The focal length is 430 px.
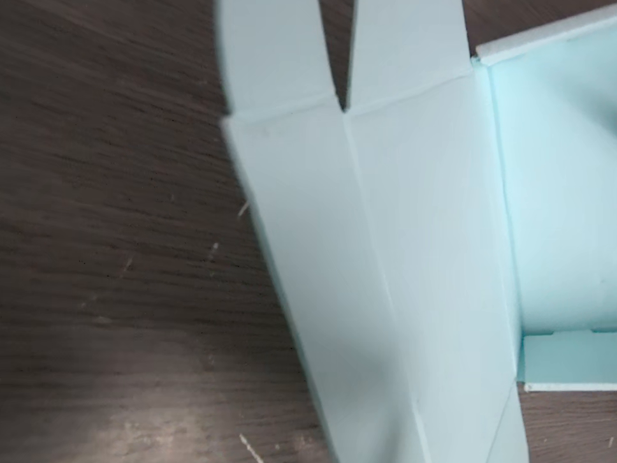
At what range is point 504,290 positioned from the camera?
0.678ft

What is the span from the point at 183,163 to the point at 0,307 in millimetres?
58

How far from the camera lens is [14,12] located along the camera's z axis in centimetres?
11.5

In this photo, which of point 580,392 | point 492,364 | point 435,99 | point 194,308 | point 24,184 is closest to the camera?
point 24,184

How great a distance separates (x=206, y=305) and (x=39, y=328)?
0.144ft

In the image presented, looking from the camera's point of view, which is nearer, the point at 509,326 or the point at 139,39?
the point at 139,39

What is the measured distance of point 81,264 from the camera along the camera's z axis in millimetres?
123

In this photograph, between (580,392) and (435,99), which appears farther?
(580,392)

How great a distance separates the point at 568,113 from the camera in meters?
0.194

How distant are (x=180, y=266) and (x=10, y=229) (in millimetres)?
42

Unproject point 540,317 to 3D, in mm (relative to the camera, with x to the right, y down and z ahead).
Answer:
(129, 44, 221)

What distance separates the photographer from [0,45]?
11.4 cm

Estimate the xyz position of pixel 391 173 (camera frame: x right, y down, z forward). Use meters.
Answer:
(0.027, -0.017, 0.134)

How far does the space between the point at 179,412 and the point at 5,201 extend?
0.073m

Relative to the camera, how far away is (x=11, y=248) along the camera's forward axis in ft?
0.379

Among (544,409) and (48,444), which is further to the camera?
(544,409)

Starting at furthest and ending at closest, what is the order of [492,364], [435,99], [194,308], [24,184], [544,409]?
[544,409]
[492,364]
[435,99]
[194,308]
[24,184]

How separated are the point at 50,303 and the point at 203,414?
5.5 cm

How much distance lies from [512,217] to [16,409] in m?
0.214

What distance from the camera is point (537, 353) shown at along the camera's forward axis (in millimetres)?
214

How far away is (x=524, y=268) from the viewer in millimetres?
219

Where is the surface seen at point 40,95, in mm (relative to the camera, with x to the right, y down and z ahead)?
(-66, -31, 118)

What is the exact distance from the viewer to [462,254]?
0.558 feet
